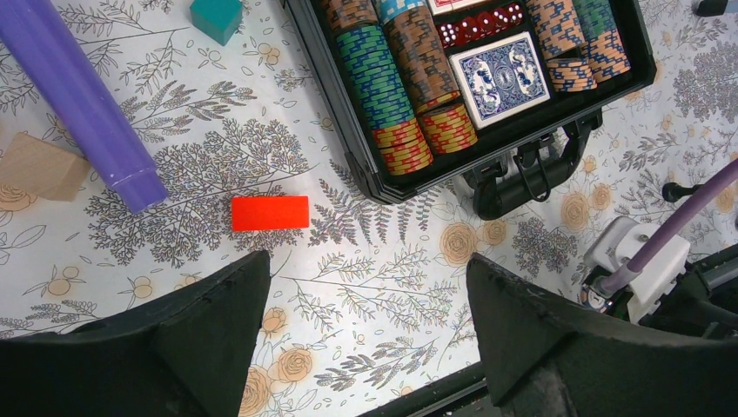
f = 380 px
1. Does the purple cylinder seen at 36,36 appear on the left or right relative to the tool tip?
Left.
2. Range to the red block seen at 259,213?
About 26.7 centimeters.
3. hey which is nearer the gripper tips, the blue card deck seen at 498,71 or the wooden block seen at 42,168?
The wooden block.
4. Is the red block seen at 259,213 to the gripper's left or to its right?
Left.
5. What's the remaining forward stroke to the purple cylinder seen at 36,36?
About 13.1 centimeters.
